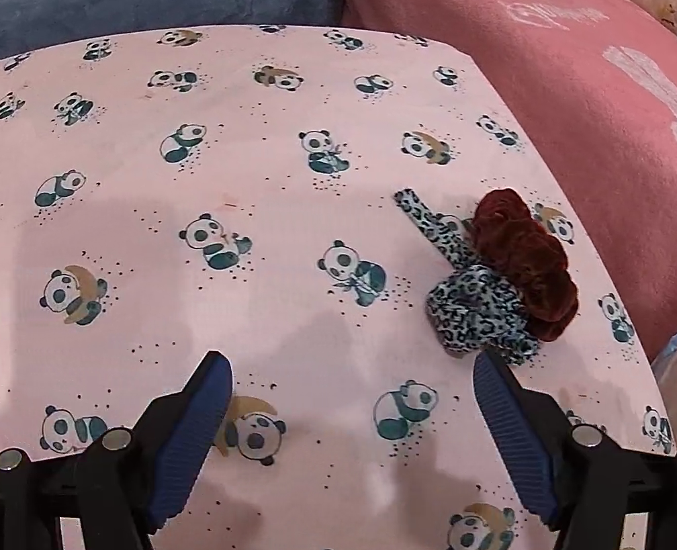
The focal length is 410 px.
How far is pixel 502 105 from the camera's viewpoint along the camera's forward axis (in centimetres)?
31.4

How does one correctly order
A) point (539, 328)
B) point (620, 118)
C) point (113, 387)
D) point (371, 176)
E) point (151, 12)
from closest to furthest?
point (113, 387) → point (539, 328) → point (371, 176) → point (620, 118) → point (151, 12)

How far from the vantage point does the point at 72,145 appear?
8.13 inches

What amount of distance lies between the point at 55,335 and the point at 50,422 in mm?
41

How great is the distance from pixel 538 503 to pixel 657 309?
1.279ft

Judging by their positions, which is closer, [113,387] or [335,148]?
[113,387]

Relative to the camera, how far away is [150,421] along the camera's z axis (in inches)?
3.24

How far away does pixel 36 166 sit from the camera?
0.639ft

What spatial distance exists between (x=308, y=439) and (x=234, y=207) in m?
0.120

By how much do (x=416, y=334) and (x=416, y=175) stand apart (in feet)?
0.338

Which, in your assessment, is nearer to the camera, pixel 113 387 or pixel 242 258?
pixel 113 387

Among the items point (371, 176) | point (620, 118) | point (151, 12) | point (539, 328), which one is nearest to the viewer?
point (539, 328)

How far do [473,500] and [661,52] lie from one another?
70.8 centimetres

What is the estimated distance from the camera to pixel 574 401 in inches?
7.44

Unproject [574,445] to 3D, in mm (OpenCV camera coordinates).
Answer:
(48, 36, 70)

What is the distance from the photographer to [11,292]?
0.522 ft

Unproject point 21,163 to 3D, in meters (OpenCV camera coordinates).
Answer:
(-0.197, -0.064, 0.194)

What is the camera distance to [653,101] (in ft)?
1.000

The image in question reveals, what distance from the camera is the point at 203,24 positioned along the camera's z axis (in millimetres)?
440

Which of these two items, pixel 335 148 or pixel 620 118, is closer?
pixel 335 148

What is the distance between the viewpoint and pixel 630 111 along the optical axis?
0.291 metres

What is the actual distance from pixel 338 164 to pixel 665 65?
565mm

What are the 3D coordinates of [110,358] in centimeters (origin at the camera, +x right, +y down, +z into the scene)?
(-10.0, 3.8, 15.9)
